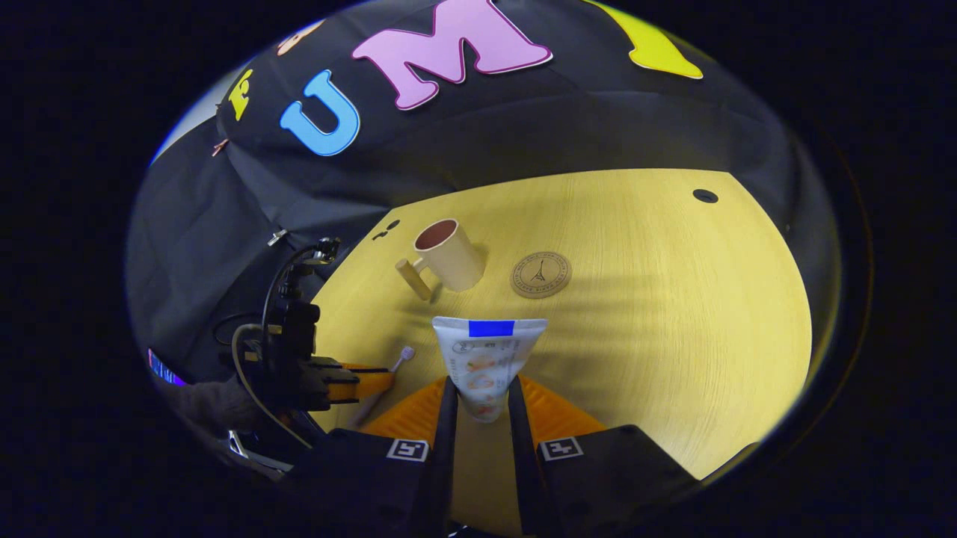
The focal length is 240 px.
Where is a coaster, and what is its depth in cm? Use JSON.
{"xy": [540, 274], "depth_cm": 32.7}
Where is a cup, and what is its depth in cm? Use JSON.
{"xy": [448, 254], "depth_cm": 33.4}
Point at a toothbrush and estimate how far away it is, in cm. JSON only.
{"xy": [404, 356], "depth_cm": 31.7}
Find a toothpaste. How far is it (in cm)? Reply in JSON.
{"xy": [488, 359], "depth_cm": 11.6}
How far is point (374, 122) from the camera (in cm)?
45.0
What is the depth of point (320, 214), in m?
0.83
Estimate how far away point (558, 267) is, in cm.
32.3
